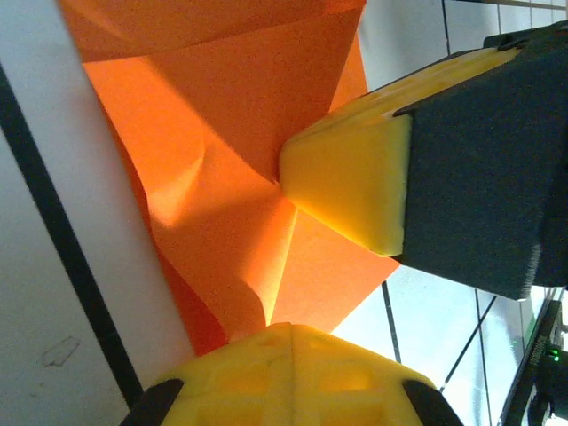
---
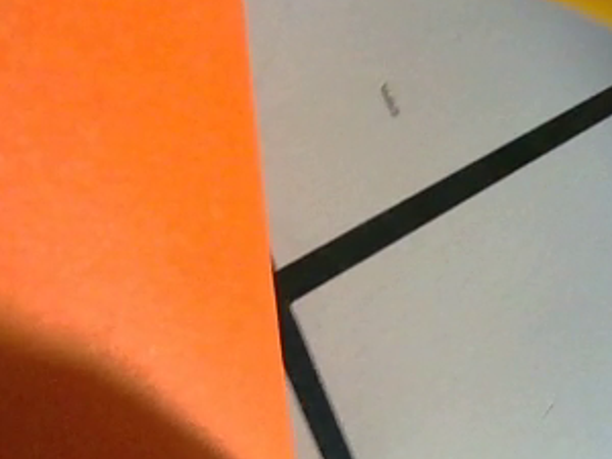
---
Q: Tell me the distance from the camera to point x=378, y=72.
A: about 9.7 cm
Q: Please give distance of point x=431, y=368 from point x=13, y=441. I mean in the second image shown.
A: about 5.2 cm
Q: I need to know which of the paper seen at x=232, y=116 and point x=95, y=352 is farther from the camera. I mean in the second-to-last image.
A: the paper seen at x=232, y=116
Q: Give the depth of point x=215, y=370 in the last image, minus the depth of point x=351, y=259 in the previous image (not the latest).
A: -5.4 cm
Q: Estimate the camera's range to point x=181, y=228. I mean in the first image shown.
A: about 8.3 cm
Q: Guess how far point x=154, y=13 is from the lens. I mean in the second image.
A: about 7.2 cm
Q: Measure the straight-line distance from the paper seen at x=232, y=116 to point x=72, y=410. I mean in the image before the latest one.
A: about 7.3 cm
